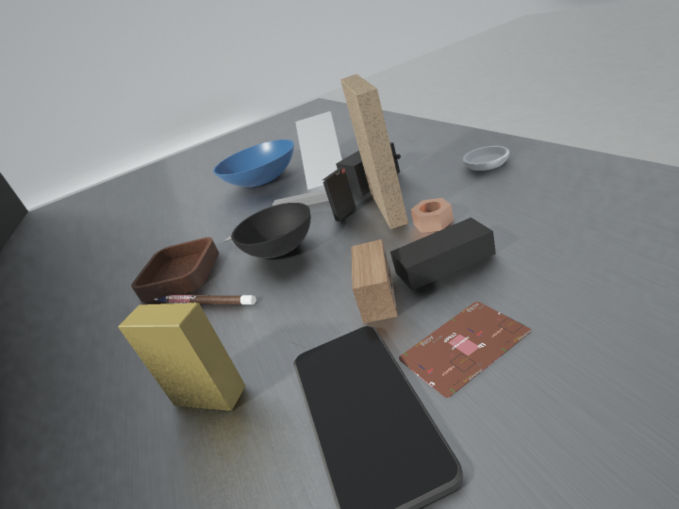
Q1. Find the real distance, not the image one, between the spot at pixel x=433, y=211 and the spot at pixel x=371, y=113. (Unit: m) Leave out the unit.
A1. 0.133

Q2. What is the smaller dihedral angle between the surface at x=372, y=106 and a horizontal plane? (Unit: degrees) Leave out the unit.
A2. 90

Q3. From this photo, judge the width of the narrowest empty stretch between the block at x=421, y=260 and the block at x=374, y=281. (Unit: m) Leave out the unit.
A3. 0.005

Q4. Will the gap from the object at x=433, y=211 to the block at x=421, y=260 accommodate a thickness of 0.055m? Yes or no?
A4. No.

